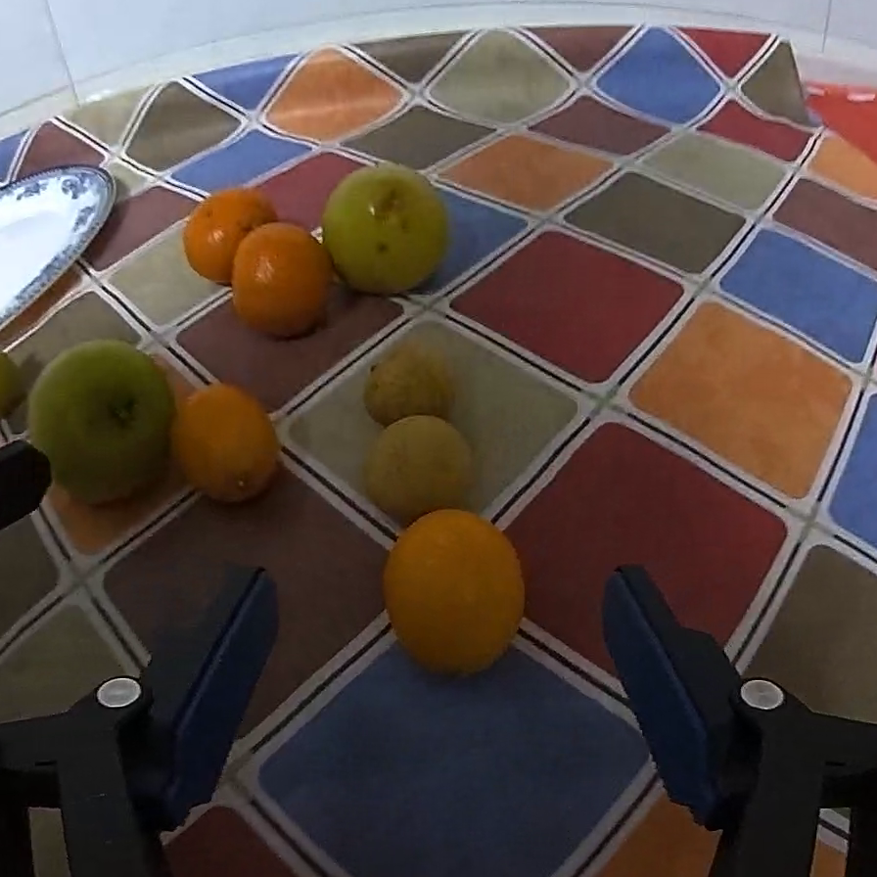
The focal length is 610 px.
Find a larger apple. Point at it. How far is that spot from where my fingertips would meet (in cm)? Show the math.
Where the fingertips would meet: at (444, 575), depth: about 12.9 cm
Larger apple: at (384, 219), depth: about 19.8 cm
Ahead = object depth - fingertip depth = 19.8 - 12.9 = 6.9 cm
Right of the fingertips: about -2.0 cm
Down from the fingertips: about -10.1 cm
Straight-line distance = sqrt(ahead^2 + right^2 + down^2) = sqrt(6.9^2 + (-2.0)^2 + (-10.1)^2) = 12.4 cm
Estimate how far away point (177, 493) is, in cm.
17.5
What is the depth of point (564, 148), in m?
0.305
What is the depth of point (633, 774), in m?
0.116
